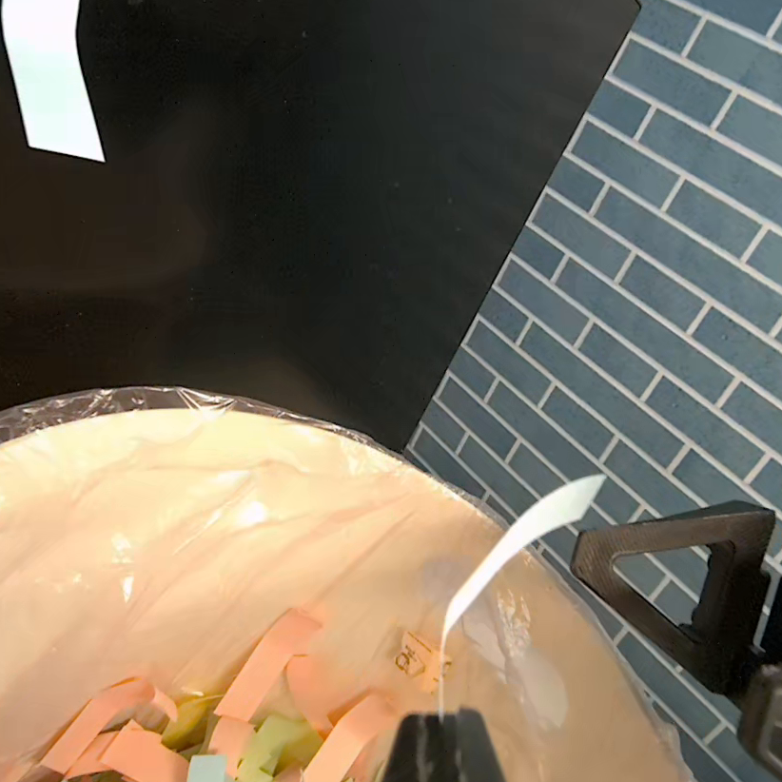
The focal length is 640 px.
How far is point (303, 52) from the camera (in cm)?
24.6
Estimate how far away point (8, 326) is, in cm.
23.1
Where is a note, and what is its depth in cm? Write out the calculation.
Position in the image: (286, 641)
Edge pixels: (224, 717), (307, 615)
Span in pixels = √((307 − 224)² + (717 − 615)²) = 132 px
Real span ≈ 6.6 cm
Distance = focal length × real span ÷ span in pixels = 640 × 6.6 ÷ 132 = 32.0 cm
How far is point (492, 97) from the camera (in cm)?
33.3
